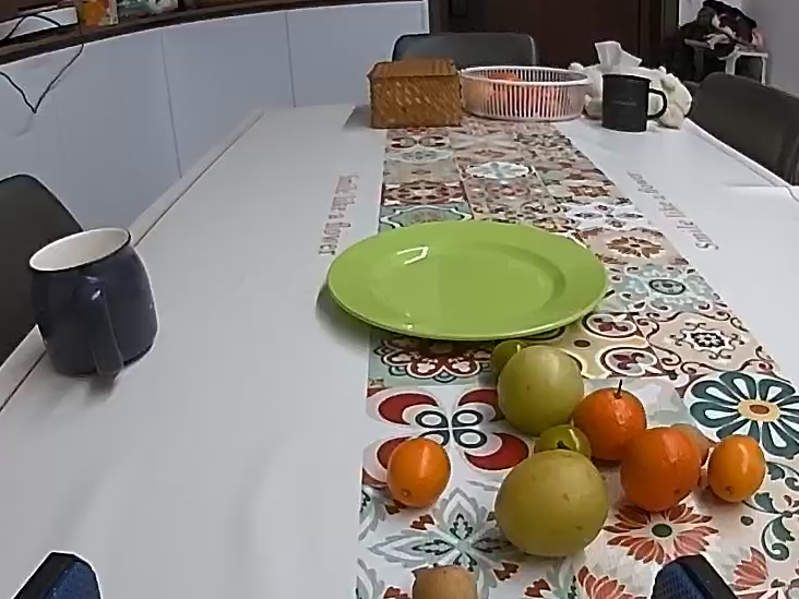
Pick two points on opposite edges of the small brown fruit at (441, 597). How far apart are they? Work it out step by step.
Actual span: about 2.8 cm
Opposite edges: (410, 597), (479, 597)
Span in pixels = 479 - 410 = 69 px
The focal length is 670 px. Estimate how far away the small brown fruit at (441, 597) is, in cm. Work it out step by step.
Depth = focal length * actual span / span in pixels = 670 * 2.8 / 69 = 27.2 cm
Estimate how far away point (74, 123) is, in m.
1.420
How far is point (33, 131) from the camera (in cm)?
125.0
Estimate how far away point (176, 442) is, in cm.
38.2
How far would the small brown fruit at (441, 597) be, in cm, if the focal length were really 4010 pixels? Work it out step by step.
Depth = focal length * actual span / span in pixels = 4010 * 2.8 / 69 = 162.7 cm
